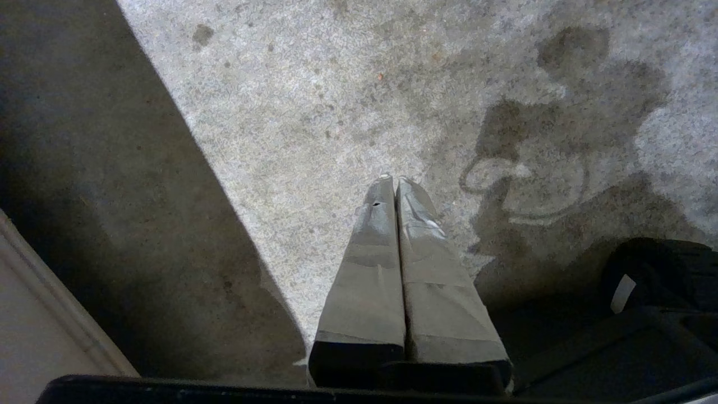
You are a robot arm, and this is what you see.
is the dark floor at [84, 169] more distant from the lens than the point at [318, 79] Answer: Yes.
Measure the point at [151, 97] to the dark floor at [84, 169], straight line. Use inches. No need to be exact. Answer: Approx. 6 in.
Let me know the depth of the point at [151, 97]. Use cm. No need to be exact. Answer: Approx. 43 cm.
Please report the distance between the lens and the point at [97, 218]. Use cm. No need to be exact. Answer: Approx. 50 cm.
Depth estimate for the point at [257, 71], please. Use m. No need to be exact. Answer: Approx. 0.41 m.
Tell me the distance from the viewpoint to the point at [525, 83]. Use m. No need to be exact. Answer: Approx. 0.39 m.
